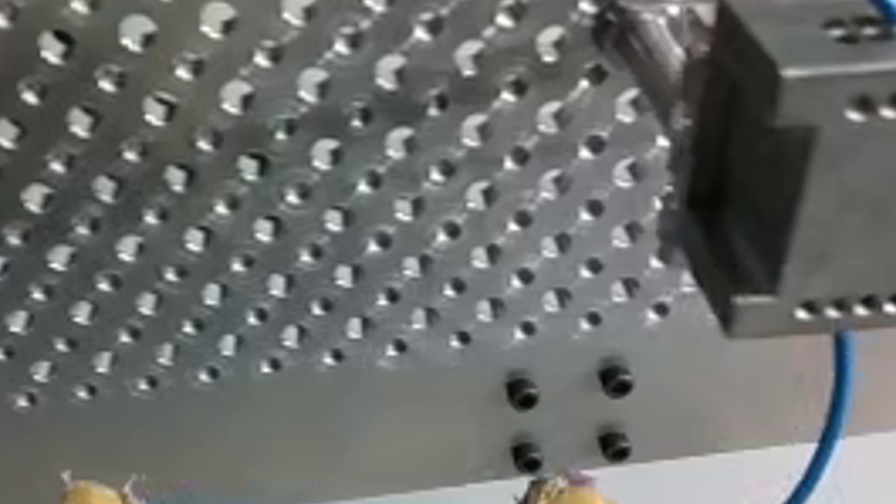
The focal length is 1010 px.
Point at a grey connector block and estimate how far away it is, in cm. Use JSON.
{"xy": [857, 177], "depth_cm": 12.7}
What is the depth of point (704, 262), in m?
0.152
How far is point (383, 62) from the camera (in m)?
0.254
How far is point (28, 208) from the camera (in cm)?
27.9
